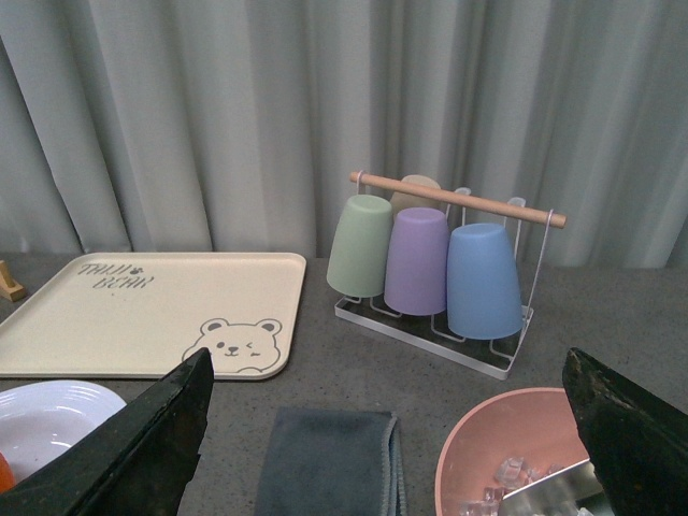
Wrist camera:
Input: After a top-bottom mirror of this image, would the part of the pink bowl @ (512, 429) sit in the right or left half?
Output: Right.
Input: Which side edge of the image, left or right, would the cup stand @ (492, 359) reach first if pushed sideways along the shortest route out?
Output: Right.
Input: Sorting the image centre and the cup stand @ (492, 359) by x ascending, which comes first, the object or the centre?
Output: The centre.
